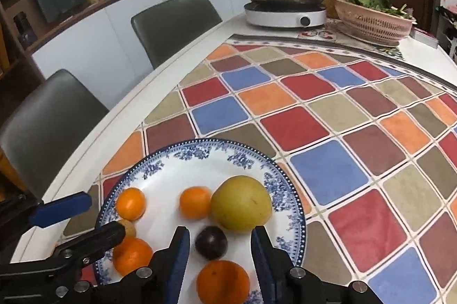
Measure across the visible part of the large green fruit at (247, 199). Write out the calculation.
True size: about 4.6 cm
Edges: (221, 225), (262, 185)
Apparent size = sqrt((262 - 221)^2 + (225 - 185)^2) = 57 px
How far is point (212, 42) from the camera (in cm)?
48.9
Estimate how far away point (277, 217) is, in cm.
18.3
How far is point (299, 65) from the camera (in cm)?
34.3
